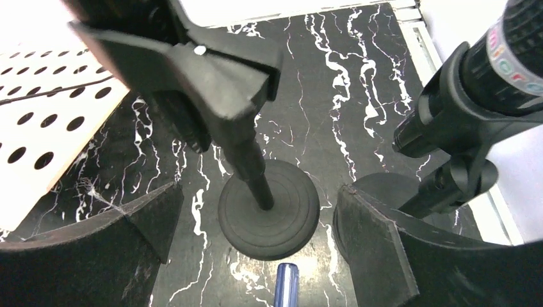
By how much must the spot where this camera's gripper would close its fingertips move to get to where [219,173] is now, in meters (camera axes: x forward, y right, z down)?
(0.182, -0.054, 0.003)

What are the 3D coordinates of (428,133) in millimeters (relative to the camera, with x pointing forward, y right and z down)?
(144, 82, -12)

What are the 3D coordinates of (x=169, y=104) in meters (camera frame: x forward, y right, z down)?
(0.129, -0.048, -0.024)

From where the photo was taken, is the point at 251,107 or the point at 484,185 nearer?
the point at 251,107

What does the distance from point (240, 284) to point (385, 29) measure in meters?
0.39

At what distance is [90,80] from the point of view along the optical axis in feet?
1.03

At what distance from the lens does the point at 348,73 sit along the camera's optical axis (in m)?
0.38

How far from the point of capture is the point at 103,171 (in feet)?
1.15

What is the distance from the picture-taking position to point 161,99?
127mm

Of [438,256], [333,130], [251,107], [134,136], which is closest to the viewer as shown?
[438,256]

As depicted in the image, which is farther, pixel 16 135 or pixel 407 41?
pixel 407 41

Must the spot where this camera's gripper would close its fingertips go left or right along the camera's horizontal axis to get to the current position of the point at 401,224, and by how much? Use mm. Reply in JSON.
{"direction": "right", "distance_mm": 49}

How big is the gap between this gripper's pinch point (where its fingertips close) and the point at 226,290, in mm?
174

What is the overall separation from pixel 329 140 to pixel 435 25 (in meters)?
0.26

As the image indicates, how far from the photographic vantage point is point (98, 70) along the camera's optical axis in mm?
326

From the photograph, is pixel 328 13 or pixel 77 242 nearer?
pixel 77 242

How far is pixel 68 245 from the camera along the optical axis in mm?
67

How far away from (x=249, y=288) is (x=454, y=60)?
25.3cm

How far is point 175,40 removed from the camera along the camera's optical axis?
0.11 m

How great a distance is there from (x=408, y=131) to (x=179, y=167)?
0.853ft

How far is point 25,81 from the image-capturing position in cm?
36.5

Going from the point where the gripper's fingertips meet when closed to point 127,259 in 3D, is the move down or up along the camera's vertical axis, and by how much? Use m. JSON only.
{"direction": "down", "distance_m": 0.017}

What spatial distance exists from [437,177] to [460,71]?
0.06 meters

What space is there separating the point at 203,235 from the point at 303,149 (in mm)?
149

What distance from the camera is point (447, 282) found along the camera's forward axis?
58 millimetres

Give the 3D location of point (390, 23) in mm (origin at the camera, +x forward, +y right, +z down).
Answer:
(406, 174, -197)

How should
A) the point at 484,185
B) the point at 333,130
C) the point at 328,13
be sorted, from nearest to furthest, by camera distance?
the point at 484,185 < the point at 333,130 < the point at 328,13
